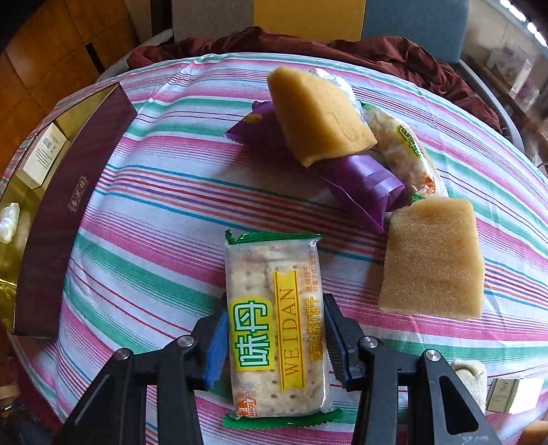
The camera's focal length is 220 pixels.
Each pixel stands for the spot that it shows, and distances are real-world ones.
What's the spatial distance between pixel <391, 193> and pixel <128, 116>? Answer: About 276 millimetres, straight-line.
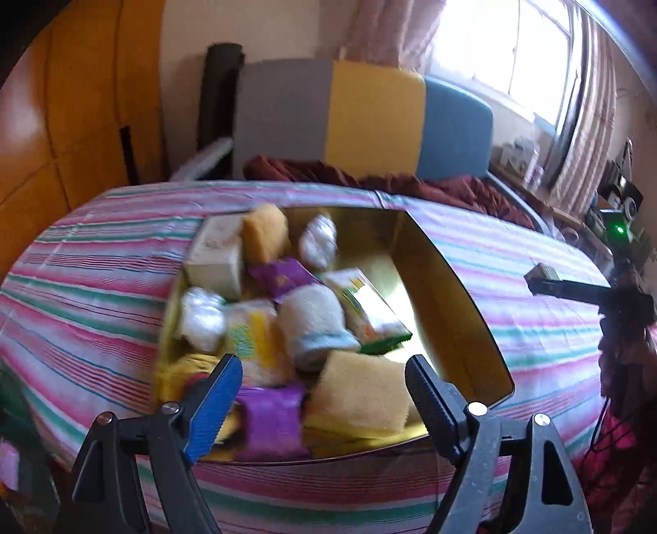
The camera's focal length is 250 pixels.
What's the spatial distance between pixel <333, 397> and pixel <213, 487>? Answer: About 121 millimetres, straight-line.
